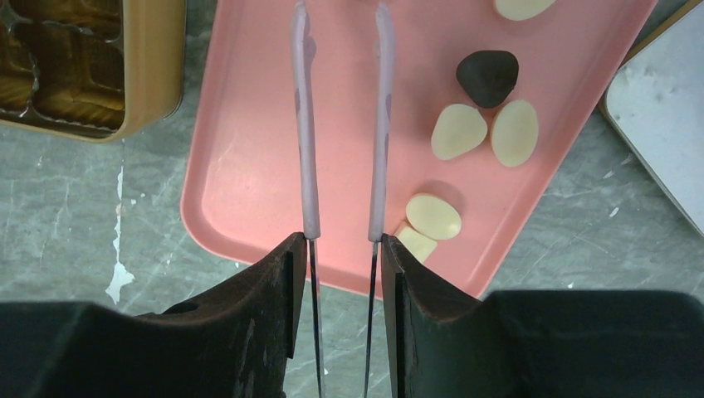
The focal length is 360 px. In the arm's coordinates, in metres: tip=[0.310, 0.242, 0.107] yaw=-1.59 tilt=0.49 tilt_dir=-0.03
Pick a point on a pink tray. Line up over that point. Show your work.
Pink tray: at (241, 201)
Going straight down, the gripper lands at: (349, 171)
Offset right in the image: about -0.074 m
Offset up in the image: about -0.020 m
Image right, in the arm's axes = (cos(yaw), sin(yaw)) = (cos(-1.59), sin(-1.59)) = (-0.019, -1.000)
Image up, in the arm's axes = (-sin(yaw), cos(yaw)) = (1.000, -0.019)
Move = offset right * image right + offset up * image up = -0.074 * (-0.019, -1.000) + (-0.020) * (1.000, -0.019) = (-0.019, 0.074) m
Goal = tip + move = (0.310, 0.242) + (-0.019, 0.074) = (0.291, 0.316) m
Distance to move = sqrt((-0.019)^2 + 0.074^2) = 0.076 m
Lined up before the move (within 0.02 m)? 0.076 >= 0.02, so no
